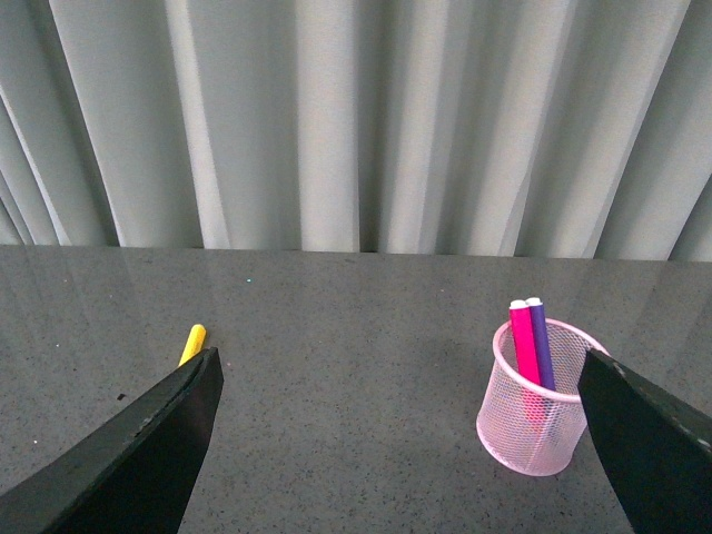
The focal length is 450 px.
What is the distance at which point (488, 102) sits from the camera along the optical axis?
58.2 cm

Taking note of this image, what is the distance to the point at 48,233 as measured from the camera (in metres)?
0.63

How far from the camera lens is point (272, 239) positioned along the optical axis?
2.214 feet

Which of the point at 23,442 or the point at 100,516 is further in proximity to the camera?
the point at 23,442

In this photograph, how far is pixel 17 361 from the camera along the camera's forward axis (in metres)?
0.45

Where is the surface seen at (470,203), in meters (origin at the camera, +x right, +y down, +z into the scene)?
(0.170, -0.105, 0.662)

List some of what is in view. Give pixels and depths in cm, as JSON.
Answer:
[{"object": "cup", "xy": [534, 414], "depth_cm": 32.2}, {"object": "yellow pen", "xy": [194, 342], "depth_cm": 45.9}]

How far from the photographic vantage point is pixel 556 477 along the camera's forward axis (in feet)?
1.16

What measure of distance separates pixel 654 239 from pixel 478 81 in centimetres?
36.8

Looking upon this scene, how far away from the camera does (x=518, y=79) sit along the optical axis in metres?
0.54

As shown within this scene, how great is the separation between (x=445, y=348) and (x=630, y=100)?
1.262 ft

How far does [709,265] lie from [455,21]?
54.4cm

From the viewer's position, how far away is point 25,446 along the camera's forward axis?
36.0 centimetres

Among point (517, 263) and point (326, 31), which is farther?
point (517, 263)

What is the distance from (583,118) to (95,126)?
623 mm

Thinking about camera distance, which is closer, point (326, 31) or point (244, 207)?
point (326, 31)

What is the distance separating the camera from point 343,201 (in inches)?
24.24

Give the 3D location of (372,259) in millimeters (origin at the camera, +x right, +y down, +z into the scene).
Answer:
(24, -20, 650)
